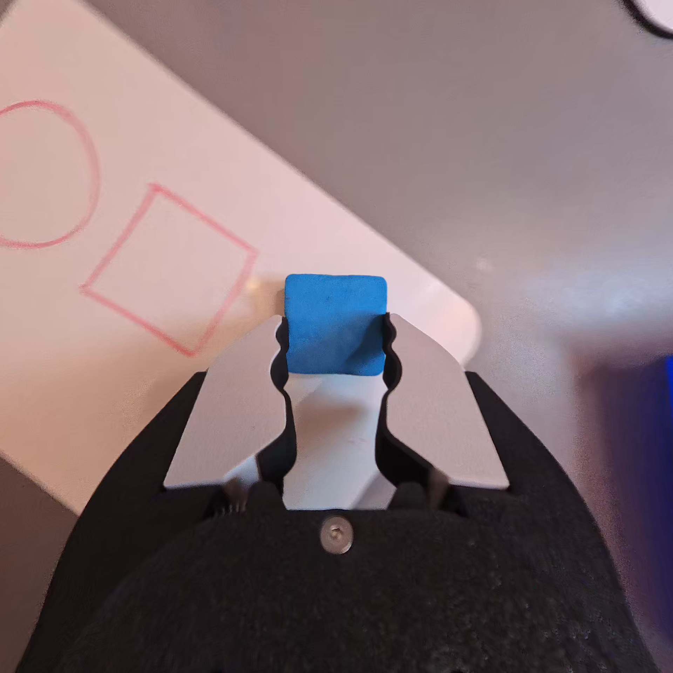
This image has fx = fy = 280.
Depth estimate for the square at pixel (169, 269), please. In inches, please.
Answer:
6.3in.
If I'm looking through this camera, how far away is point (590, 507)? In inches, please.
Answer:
6.3in.
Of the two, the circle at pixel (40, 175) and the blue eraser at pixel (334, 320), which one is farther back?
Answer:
The circle.
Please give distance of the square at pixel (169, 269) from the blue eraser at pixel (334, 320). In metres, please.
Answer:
0.103m.
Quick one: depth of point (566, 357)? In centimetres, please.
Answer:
15.8cm.
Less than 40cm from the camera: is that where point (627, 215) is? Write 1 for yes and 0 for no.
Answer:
1
